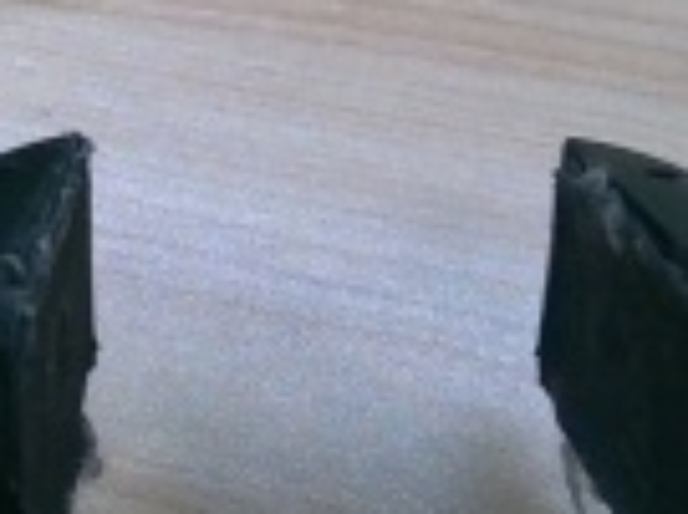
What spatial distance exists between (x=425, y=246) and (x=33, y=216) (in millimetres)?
61

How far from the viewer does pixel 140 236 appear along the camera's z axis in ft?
0.438

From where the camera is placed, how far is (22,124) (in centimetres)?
14.1

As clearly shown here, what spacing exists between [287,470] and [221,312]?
0.066 ft

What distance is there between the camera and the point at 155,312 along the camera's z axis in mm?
129

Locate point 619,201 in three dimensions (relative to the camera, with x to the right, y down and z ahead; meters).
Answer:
(0.021, -0.005, 0.090)

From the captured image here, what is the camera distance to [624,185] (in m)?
0.091

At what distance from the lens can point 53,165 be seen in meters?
0.090

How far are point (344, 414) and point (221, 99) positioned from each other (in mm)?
45

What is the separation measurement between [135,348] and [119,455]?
13mm

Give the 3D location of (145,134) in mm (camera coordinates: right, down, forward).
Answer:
(-26, -16, 140)

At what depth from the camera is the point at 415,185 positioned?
0.137 metres

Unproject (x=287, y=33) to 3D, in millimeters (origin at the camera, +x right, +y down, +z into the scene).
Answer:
(-8, -30, 148)

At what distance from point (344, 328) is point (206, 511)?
2.6 cm

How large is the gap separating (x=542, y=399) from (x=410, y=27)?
5.4cm

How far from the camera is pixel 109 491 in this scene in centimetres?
11.9

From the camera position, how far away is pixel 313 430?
0.123 m

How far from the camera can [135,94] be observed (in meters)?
0.143
